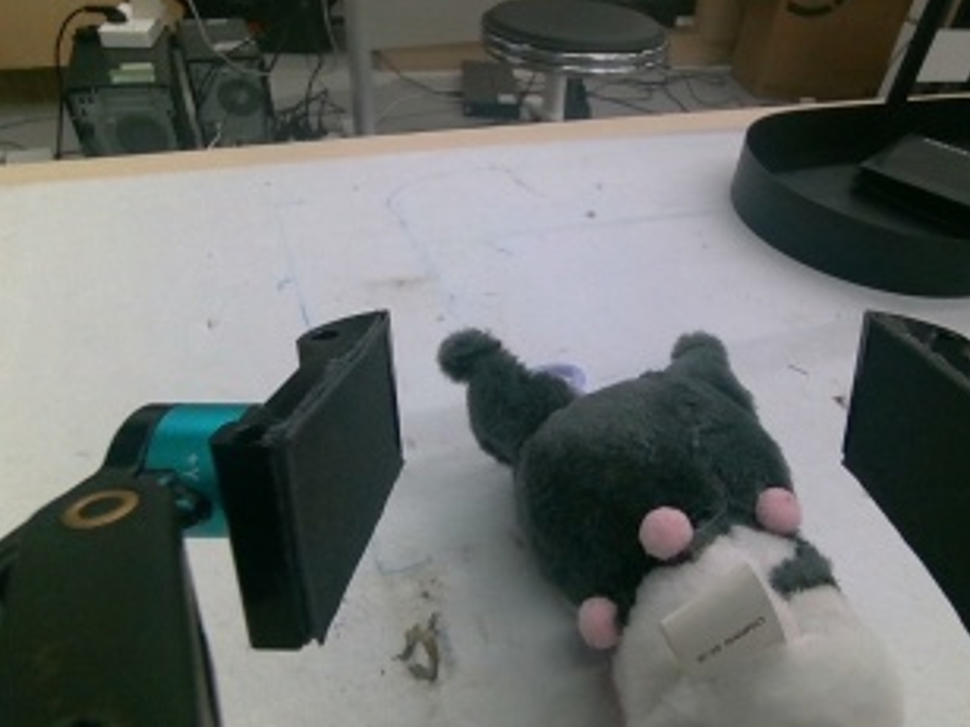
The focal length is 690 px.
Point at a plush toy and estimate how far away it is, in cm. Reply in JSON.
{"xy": [659, 505], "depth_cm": 14.2}
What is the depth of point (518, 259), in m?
0.303
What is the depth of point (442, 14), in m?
1.758
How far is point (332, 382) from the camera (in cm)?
8.2
